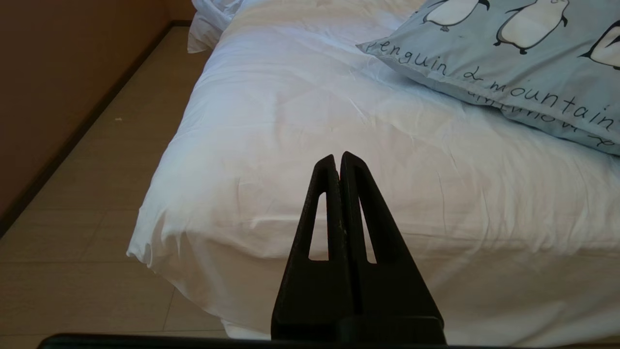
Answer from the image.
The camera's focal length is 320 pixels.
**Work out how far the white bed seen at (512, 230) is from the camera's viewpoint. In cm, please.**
The estimated depth of the white bed seen at (512, 230) from the camera is 37.6 cm.

